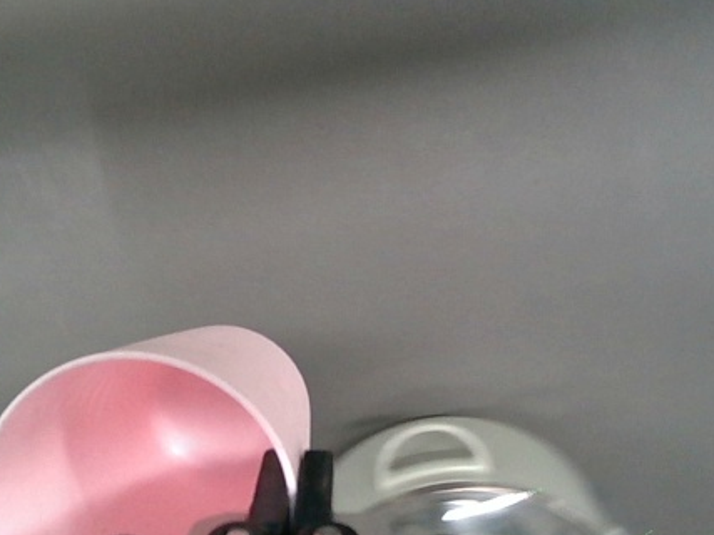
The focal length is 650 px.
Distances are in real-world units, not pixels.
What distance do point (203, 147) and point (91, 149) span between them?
91 mm

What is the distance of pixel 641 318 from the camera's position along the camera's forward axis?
1.719 ft

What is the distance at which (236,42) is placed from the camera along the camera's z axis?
50.0 centimetres

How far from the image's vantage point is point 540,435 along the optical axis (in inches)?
21.09

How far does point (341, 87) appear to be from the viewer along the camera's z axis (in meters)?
0.504

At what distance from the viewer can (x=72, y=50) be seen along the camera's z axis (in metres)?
0.500

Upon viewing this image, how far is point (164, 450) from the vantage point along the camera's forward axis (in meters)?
0.203

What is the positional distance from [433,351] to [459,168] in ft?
0.486

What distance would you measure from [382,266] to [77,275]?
0.249m

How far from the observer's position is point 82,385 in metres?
0.164

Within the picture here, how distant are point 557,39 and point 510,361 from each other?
25.4cm

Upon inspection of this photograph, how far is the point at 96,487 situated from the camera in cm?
17.3

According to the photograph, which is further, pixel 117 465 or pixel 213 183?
pixel 213 183

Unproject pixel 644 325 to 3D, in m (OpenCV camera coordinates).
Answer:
(0.229, 0.046, 0.524)

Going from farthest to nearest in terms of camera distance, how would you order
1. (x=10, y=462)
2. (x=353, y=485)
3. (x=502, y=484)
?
(x=353, y=485)
(x=502, y=484)
(x=10, y=462)

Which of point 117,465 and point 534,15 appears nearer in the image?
point 117,465

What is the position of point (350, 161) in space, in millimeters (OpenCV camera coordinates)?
(-6, -84, 510)

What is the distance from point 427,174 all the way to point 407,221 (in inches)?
1.56

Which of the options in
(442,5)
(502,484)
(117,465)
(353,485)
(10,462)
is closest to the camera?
(10,462)

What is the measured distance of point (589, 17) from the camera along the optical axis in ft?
1.631

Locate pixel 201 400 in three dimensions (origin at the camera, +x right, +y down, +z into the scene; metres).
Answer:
(-0.052, 0.044, 0.212)
